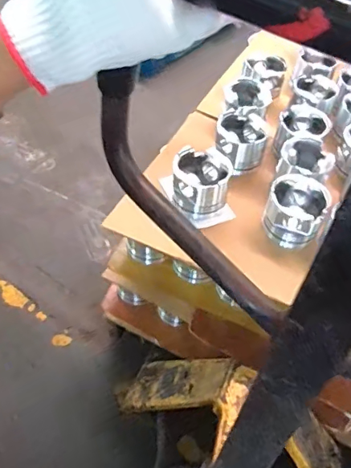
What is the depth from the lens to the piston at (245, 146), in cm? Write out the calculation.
Edges: (241, 111), (241, 174)
Actual size across the line of sight ≈ 13.8 cm
Size in pixels = 174 - 111 = 63 px
Focal length ≈ 450 px
Depth = focal length · actual size / size in pixels = 450 · 13.8 / 63 = 98.6 cm
